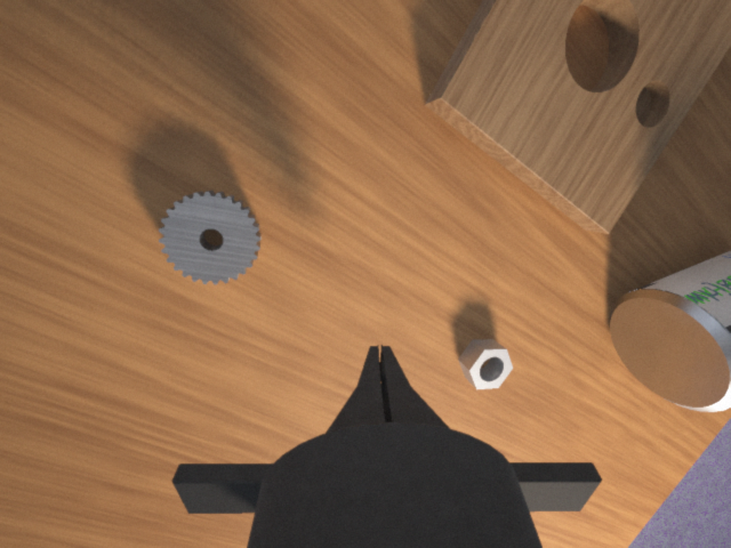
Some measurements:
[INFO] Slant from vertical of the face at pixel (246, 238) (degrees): 90 degrees
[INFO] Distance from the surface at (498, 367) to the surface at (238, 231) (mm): 166 mm
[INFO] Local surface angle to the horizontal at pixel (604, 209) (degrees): 0 degrees
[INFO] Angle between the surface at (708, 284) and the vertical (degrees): 9 degrees
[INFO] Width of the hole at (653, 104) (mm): 23 mm
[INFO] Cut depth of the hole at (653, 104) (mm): 10 mm
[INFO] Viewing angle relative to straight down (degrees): 22 degrees
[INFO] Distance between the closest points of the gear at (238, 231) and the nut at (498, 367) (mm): 133 mm
